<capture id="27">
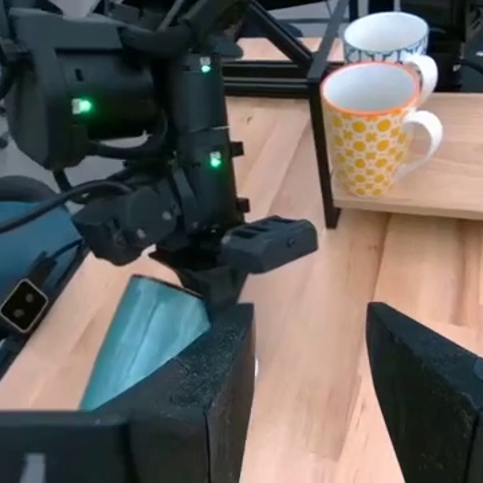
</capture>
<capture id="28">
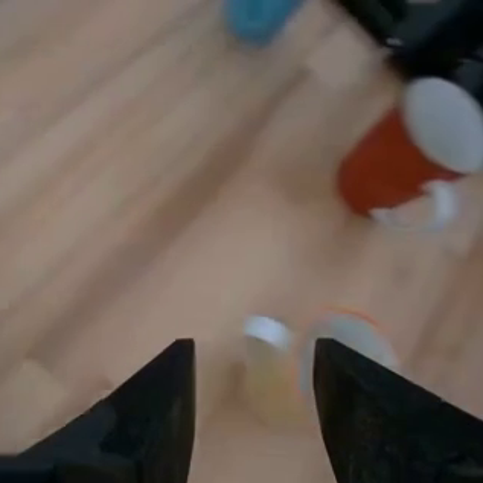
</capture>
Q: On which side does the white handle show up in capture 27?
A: right
